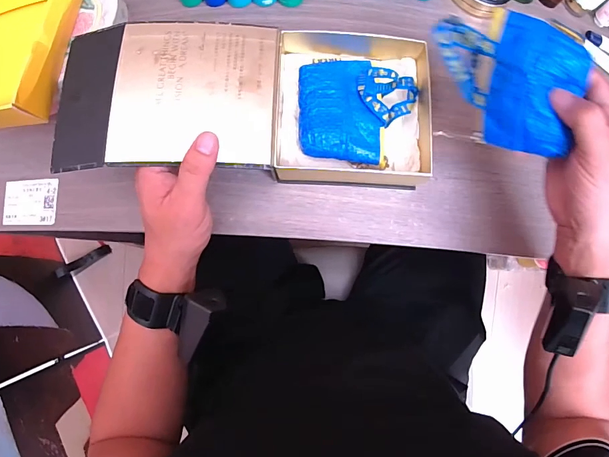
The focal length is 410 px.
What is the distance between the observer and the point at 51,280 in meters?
0.896

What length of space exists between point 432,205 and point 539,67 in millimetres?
185

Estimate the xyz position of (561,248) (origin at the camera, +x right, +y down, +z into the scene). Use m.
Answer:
(0.200, 0.008, 0.276)

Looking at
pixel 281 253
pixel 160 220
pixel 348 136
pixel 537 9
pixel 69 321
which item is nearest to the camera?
pixel 160 220

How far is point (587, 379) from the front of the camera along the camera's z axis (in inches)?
11.24

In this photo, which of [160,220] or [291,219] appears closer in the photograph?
[160,220]

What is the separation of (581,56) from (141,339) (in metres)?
0.406

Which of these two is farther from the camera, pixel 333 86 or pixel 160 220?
pixel 333 86

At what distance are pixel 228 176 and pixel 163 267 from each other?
0.112m

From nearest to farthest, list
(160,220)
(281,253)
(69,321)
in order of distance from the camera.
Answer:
(160,220), (281,253), (69,321)

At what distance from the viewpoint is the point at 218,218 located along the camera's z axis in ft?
1.229

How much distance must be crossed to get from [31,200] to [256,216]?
25.2cm

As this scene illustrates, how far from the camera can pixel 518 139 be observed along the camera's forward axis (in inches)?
10.04

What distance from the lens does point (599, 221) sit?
23.0 cm

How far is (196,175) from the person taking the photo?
287 mm

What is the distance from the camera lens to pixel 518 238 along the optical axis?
1.216ft

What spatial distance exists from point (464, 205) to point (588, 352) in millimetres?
182

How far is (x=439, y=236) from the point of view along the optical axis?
0.375 metres

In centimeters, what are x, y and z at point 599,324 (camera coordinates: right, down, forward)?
(25.4, 7.2, 27.9)

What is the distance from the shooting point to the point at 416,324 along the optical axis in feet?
1.486

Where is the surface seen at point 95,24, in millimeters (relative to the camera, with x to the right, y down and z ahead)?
(-201, -209, 333)

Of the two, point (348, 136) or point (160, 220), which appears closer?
point (160, 220)

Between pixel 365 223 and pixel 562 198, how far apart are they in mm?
181
